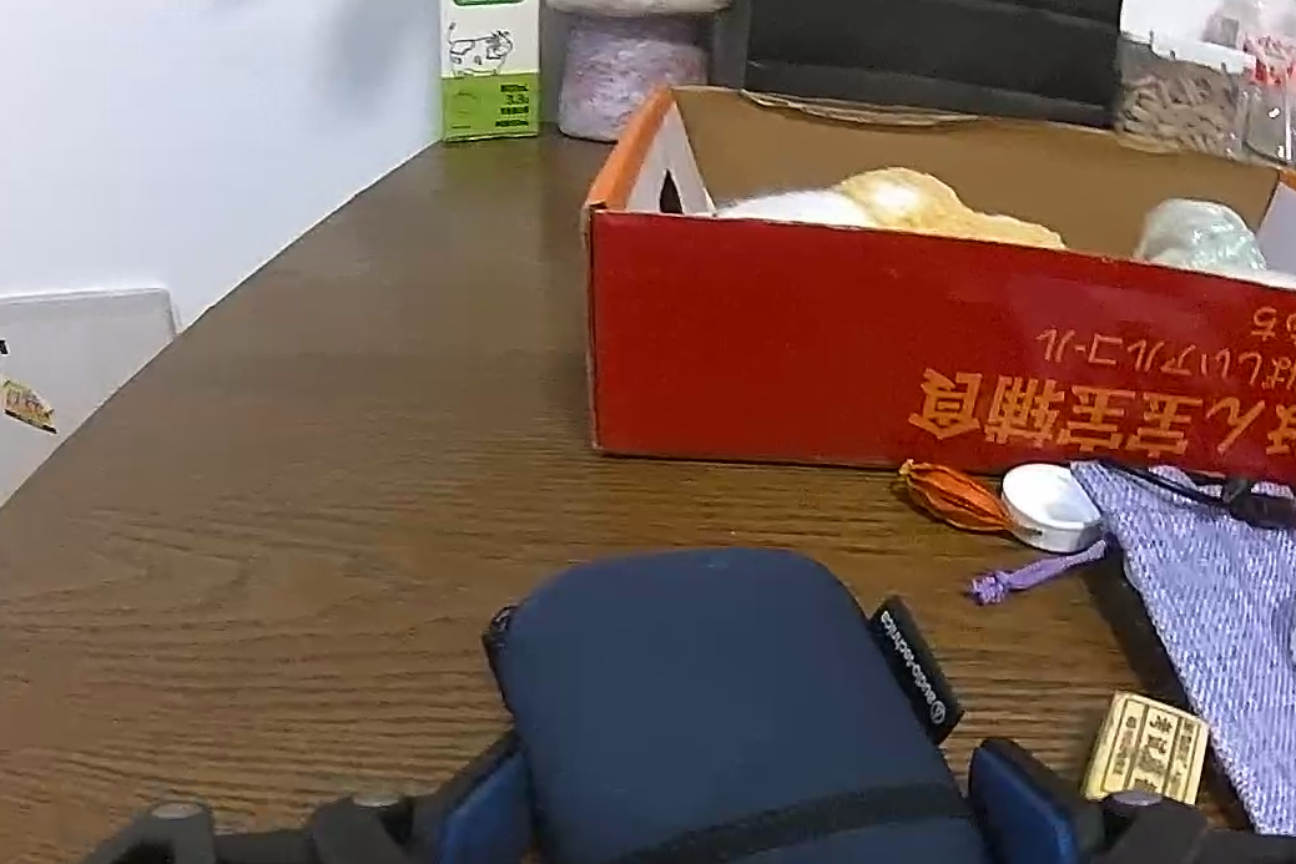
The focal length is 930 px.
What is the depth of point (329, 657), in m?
0.189
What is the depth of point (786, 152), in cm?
42.1
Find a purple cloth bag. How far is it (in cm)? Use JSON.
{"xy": [1267, 636], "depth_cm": 19.7}
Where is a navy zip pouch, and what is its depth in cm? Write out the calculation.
Location: (737, 751)
Opposite edges: (538, 841), (936, 744)
Apparent size = √((936 − 538)² + (841 − 744)²) = 410 px
Actual size ≈ 6.1 cm
Distance from the camera = focal length × actual size / apparent size = 930 × 6.1 / 410 = 13.8 cm
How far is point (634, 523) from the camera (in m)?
0.237
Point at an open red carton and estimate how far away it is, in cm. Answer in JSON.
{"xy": [1018, 363], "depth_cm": 23.9}
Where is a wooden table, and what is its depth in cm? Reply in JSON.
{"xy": [268, 539], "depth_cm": 22.1}
